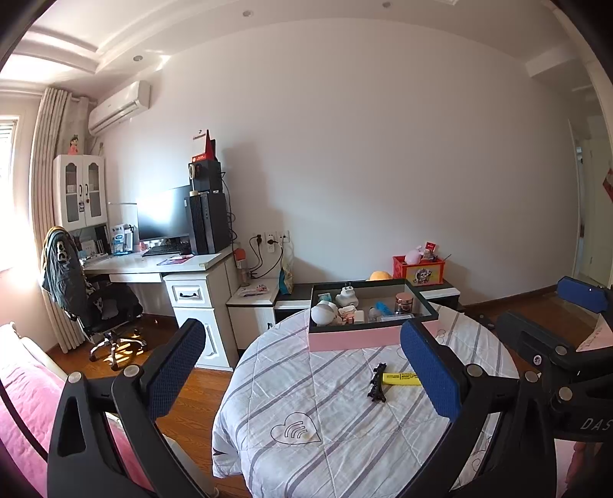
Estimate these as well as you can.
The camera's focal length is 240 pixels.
Tell me the distance from the camera to the spot at (318, 205). No need to be exact.
Answer:
Roughly 1.6m
For the log: distance between the spot at (318, 205) and the spot at (138, 279)? No need to be exact.
Answer:
Roughly 1.3m
the depth at the spot at (138, 279)? No need to be exact.
Answer:
Roughly 1.2m
the depth at the spot at (266, 104)? No need to be exact.
Answer:
Roughly 1.5m
From this vantage point, how far off is the spot at (336, 118)? No need to be exact.
Answer:
Roughly 1.5m
Does the spot at (284, 140) lie beyond 4m of the camera? True or false?
Answer:
False
What depth does the camera see the spot at (198, 119) at? No need to be exact.
Answer:
Roughly 1.5m
